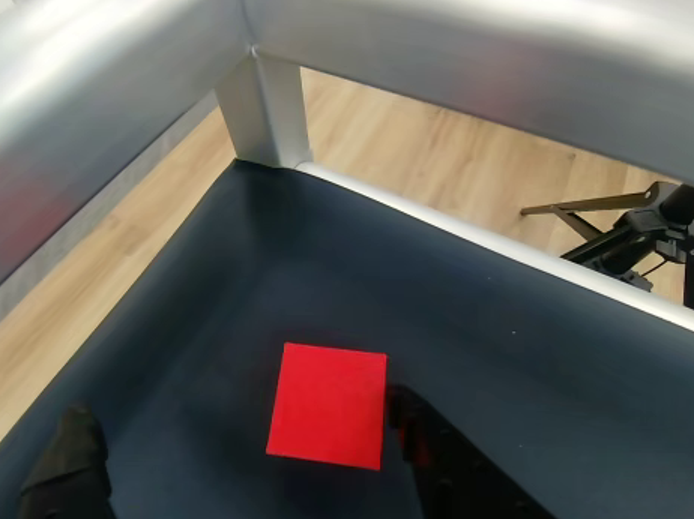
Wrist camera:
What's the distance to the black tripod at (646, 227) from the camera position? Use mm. approx. 422 mm
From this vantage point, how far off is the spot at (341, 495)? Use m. approx. 0.113 m
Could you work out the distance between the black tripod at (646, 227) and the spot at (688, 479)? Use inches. approx. 15.2 in
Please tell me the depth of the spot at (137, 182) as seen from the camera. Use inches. approx. 45.4 in
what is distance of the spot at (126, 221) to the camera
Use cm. approx. 108.3 cm
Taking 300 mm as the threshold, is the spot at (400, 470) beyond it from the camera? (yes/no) no
